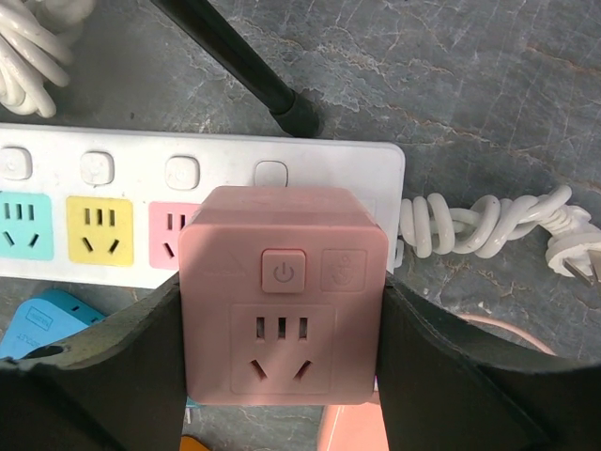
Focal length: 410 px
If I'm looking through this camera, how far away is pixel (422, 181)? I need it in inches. 8.5 in
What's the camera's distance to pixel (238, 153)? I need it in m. 0.186 m
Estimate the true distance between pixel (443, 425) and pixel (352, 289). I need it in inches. 1.7 in
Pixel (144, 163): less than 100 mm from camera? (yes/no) No
